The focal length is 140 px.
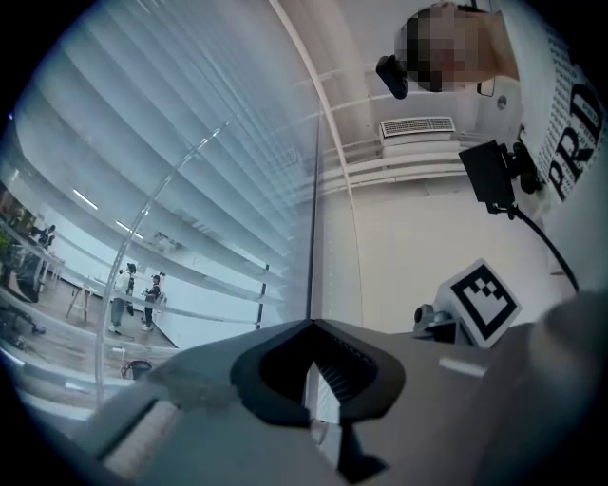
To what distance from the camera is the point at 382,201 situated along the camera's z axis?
1944mm

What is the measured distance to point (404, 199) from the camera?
1.830 metres

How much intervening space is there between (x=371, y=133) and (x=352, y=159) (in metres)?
0.505

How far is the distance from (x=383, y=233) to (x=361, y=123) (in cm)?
161.5

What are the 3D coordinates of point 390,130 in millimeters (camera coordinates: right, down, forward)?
(998, -1357, 1281)

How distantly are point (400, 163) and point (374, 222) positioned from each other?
0.856m

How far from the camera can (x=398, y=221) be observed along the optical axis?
1732mm

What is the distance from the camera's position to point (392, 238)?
1.668 metres

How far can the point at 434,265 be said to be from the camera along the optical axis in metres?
1.351

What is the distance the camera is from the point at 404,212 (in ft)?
5.766

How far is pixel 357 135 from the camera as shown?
177.0 centimetres

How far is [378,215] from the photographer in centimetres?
187.1

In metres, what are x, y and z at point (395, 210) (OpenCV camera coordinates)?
(1.263, -0.491, 1.814)

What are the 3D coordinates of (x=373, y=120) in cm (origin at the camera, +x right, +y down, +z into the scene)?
(95.1, -177.0, 153.3)

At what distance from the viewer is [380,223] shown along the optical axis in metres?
1.813
